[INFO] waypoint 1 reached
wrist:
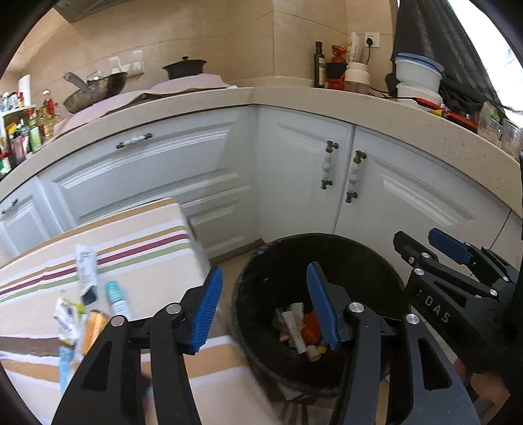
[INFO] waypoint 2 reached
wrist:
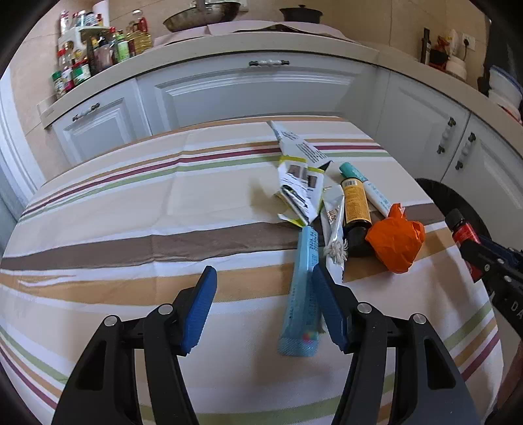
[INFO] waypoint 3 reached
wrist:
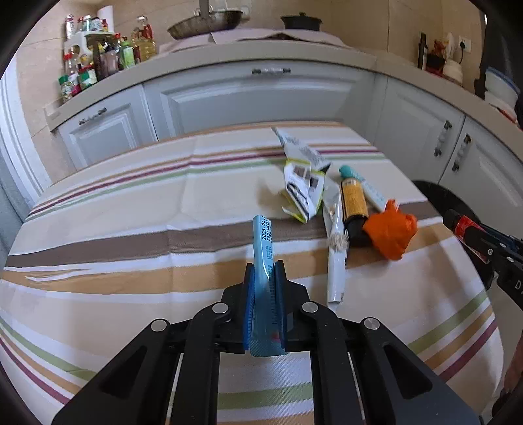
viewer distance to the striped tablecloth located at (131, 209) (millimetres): 194
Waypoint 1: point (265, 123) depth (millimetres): 605
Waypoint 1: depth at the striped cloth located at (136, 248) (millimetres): 232
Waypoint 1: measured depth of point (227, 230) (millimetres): 847
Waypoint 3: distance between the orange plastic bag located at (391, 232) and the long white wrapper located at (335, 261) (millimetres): 46
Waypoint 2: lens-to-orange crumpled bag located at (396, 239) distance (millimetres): 106
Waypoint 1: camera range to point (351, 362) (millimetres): 48
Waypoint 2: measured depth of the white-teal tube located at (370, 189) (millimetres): 171
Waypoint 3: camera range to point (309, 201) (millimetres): 171
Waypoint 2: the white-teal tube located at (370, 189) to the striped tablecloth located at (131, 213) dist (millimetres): 237
